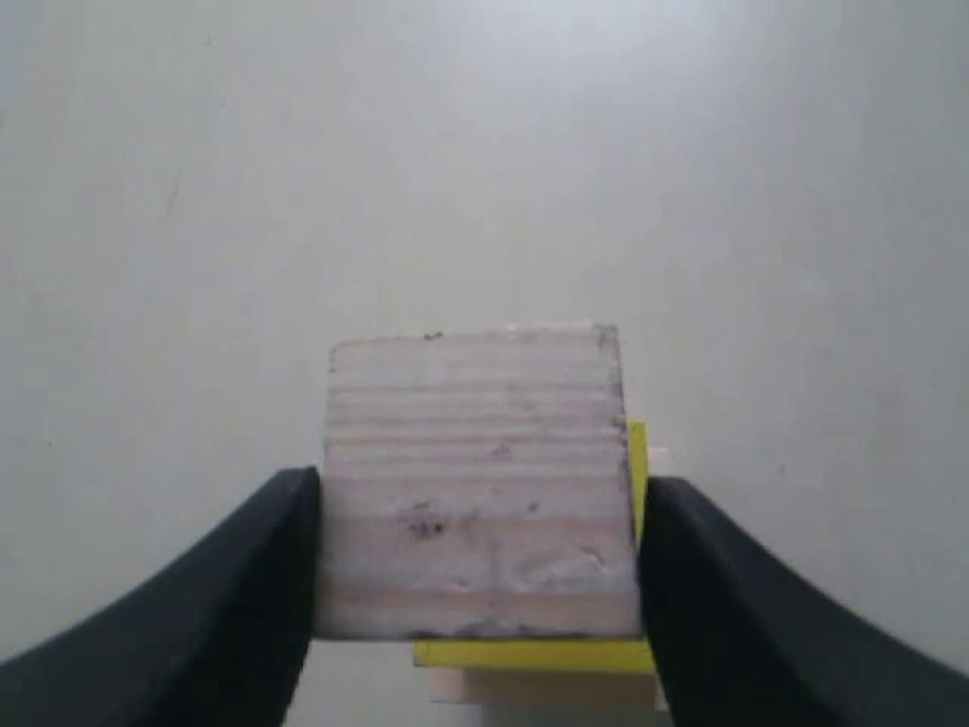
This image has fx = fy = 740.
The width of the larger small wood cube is 47 millimetres.
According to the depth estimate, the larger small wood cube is 113 millimetres from the camera.
